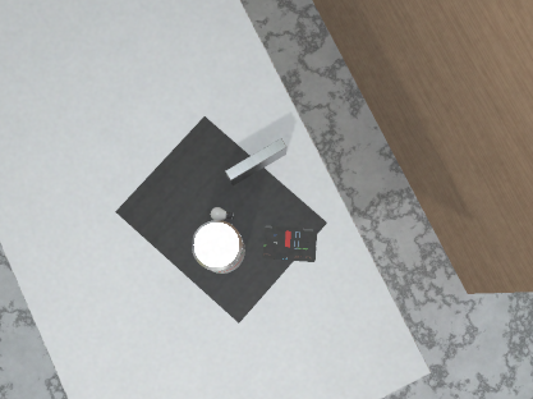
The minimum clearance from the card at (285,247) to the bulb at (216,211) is 5.4 cm.
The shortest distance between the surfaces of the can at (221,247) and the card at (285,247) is 2.9 cm.
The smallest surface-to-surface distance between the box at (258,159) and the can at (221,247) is 7.1 cm.
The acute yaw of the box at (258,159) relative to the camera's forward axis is 62°.
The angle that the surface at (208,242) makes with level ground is 0°.
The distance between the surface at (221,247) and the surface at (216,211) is 11.0 cm.
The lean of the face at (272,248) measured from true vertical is 90°.
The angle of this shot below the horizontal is 81°.
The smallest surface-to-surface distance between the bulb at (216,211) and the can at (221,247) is 1.1 cm.
